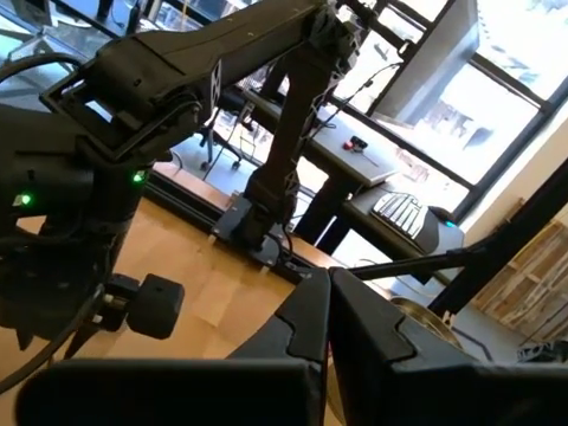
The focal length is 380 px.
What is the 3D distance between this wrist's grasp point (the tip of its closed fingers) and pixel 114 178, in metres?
0.21

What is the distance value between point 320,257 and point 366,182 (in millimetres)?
301

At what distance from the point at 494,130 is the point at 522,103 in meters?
0.30

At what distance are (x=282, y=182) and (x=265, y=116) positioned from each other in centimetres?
55.1

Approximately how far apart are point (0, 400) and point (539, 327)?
4.01m

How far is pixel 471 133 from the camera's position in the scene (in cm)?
333.0

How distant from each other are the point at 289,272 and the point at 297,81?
0.34m

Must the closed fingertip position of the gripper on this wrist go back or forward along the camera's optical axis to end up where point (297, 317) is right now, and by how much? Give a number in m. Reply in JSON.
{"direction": "back", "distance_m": 0.036}

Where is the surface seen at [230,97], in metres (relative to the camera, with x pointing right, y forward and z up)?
(-0.416, 2.980, 0.893)

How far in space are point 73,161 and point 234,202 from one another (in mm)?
523

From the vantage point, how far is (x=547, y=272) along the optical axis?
3239mm

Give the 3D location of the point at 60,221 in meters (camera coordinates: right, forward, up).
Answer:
(-0.157, 0.271, -0.006)

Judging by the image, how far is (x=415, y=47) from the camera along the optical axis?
33.92 inches

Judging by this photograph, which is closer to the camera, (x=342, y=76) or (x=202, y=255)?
(x=342, y=76)

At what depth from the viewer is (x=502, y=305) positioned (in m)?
3.45

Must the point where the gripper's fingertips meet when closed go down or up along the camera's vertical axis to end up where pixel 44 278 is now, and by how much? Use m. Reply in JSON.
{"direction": "down", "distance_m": 0.025}

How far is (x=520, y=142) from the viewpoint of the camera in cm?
318.0

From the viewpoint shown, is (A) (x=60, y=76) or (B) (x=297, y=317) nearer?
(B) (x=297, y=317)

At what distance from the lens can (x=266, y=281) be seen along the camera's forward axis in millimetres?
666

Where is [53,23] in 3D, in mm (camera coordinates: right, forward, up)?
(-1610, 2690, 1329)

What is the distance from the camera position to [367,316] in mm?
74

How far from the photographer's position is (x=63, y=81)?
0.27 meters

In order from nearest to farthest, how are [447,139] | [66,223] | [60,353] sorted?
[66,223] < [60,353] < [447,139]

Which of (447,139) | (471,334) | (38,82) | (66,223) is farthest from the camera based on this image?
(447,139)

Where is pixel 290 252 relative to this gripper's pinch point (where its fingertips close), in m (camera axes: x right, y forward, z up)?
(0.001, 0.617, -0.055)

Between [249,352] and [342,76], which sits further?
[342,76]

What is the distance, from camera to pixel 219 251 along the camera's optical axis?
0.66 m
